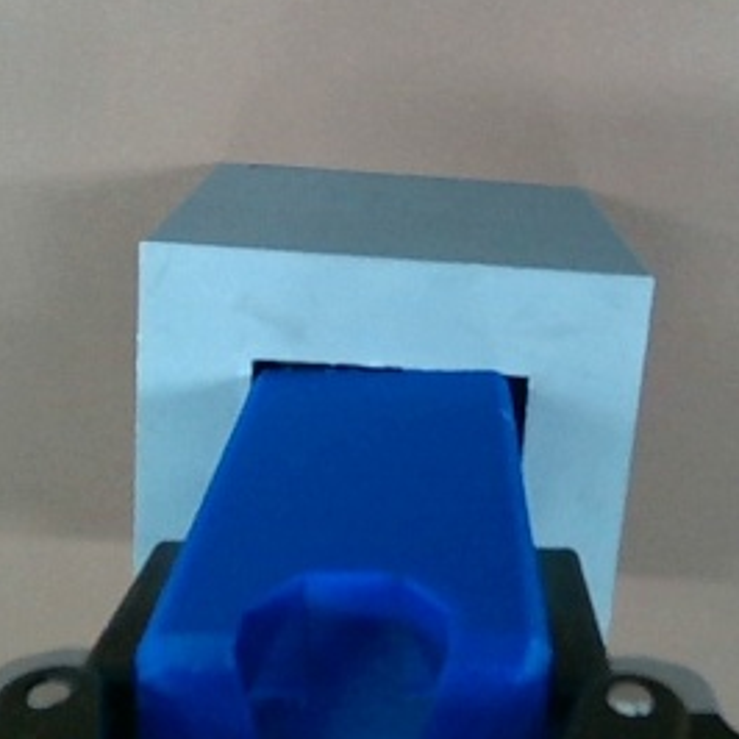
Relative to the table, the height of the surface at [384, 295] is 8.0 centimeters.
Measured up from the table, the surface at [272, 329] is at 8.0 centimeters.
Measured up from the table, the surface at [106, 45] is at 0.0 centimeters.
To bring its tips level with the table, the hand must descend 11.9 centimeters.
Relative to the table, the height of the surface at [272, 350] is 7.9 centimeters.
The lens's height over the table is 25.9 centimeters.
